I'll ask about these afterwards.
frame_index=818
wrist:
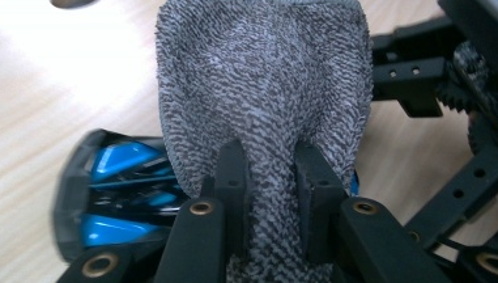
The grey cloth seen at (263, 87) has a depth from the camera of 10 centimetres.
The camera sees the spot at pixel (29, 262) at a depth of 14 centimetres.
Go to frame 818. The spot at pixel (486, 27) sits 10 centimetres from the camera.
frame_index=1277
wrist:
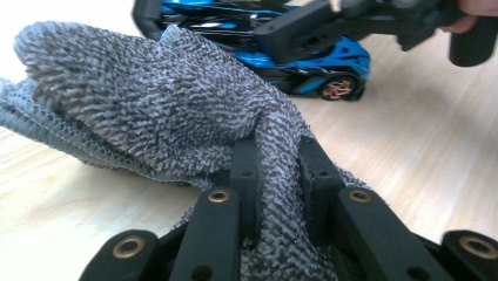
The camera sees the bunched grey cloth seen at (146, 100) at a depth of 8 centimetres.
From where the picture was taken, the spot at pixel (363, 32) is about 11 centimetres away.
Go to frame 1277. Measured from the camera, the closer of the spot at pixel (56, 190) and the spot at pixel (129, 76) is the spot at pixel (129, 76).
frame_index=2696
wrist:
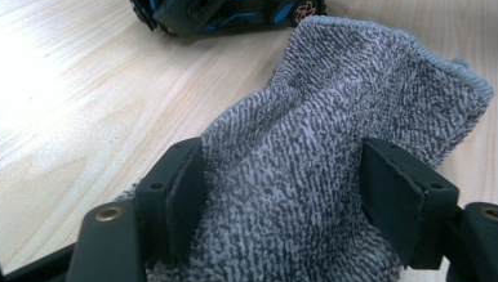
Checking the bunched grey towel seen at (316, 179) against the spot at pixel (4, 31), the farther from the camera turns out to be the spot at pixel (4, 31).
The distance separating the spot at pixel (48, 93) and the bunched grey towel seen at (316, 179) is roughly 15 centimetres.
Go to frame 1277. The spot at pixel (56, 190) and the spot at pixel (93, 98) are 7 centimetres apart.
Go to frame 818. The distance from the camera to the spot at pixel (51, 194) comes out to 16 centimetres.
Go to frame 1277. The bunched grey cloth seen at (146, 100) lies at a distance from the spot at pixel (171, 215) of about 6 centimetres.
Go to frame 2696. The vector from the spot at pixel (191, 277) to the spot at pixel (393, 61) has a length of 11 centimetres.
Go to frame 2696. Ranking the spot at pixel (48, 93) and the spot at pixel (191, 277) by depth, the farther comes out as the spot at pixel (48, 93).
